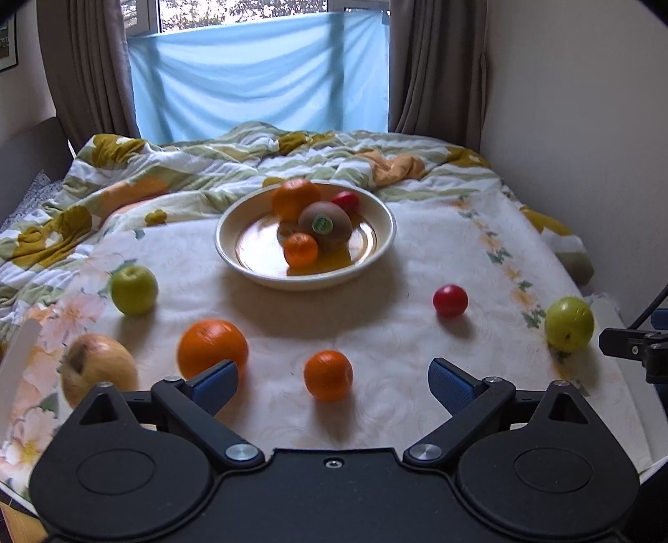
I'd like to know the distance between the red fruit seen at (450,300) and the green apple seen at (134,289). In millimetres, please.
Straight line: 298 millimetres.
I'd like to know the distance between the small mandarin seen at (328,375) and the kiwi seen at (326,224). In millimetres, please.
Straight line: 163 millimetres.
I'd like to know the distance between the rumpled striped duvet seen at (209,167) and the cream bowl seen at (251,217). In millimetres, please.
Straight line: 661 millimetres.
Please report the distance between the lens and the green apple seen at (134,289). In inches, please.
10.1 inches or so.
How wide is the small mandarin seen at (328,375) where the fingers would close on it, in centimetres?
Around 3.5 centimetres across.
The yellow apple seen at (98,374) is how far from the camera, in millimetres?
169 millimetres, roughly.
